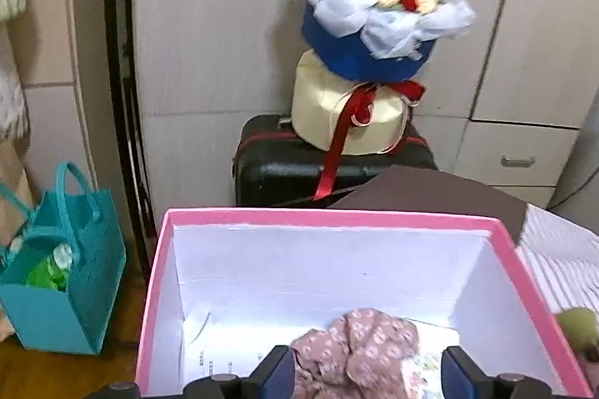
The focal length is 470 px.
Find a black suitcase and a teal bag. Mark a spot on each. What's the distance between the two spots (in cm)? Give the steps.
Black suitcase: pixel (276, 170), depth ~ 74.6 cm
Teal bag: pixel (50, 319), depth ~ 68.6 cm
Offset across the image ~ 48.4 cm
Depth offset = 74.6 - 68.6 = 6.0 cm
Total distance = sqrt(offset across the image**2 + depth offset**2) = sqrt(48.4**2 + 6.0**2) = 48.8 cm
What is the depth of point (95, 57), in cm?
86.6
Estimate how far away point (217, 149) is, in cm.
91.6
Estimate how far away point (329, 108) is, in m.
0.690
